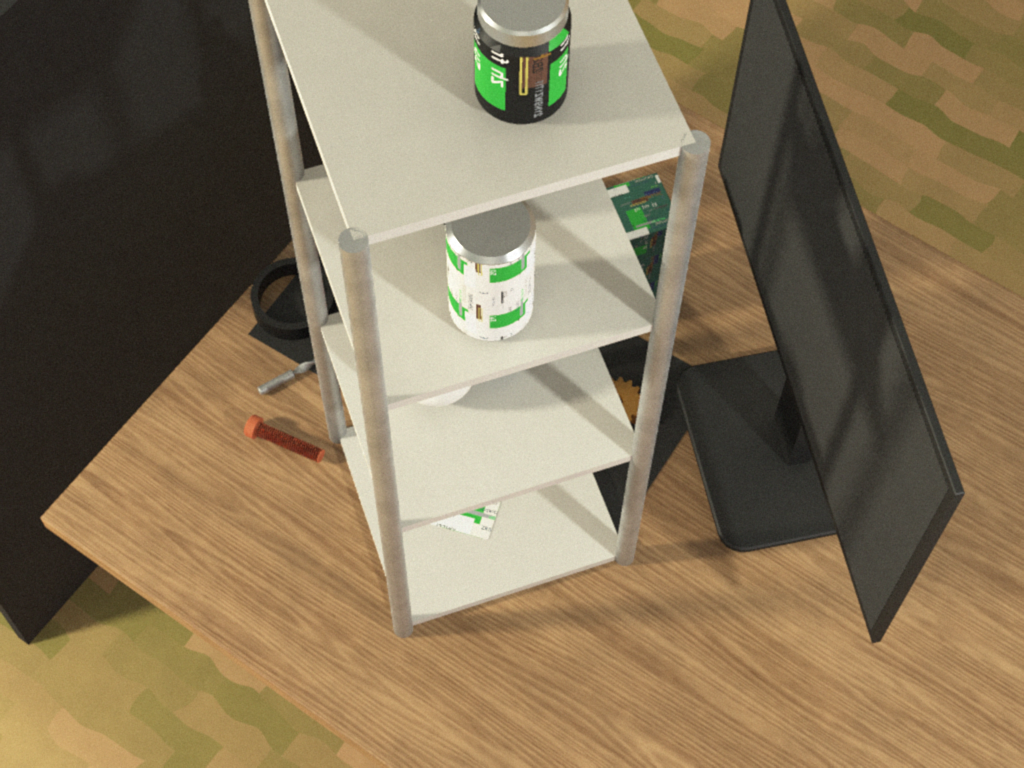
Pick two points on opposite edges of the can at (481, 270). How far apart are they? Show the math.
Actual size ≈ 6.4 cm
Opposite edges: (447, 270), (533, 270)
Apparent size = 533 - 447 = 86 px
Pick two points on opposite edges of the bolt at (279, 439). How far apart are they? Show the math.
Actual size ≈ 8.8 cm
Opposite edges: (246, 423), (320, 460)
Apparent size = √((320 - 246)² + (460 - 423)²) = 83 px
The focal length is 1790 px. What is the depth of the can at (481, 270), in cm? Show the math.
Depth = focal length · actual size / apparent size = 1790 · 6.4 / 86 = 133.2 cm
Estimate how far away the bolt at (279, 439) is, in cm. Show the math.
Depth = focal length · actual size / apparent size = 1790 · 8.8 / 83 = 189.8 cm
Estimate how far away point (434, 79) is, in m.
1.21
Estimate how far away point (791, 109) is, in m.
1.59
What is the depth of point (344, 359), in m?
1.66
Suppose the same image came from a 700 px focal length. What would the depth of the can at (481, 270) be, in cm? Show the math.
Depth = focal length · actual size / apparent size = 700 · 6.4 / 86 = 52.1 cm
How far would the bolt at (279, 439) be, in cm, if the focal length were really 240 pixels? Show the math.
Depth = focal length · actual size / apparent size = 240 · 8.8 / 83 = 25.4 cm
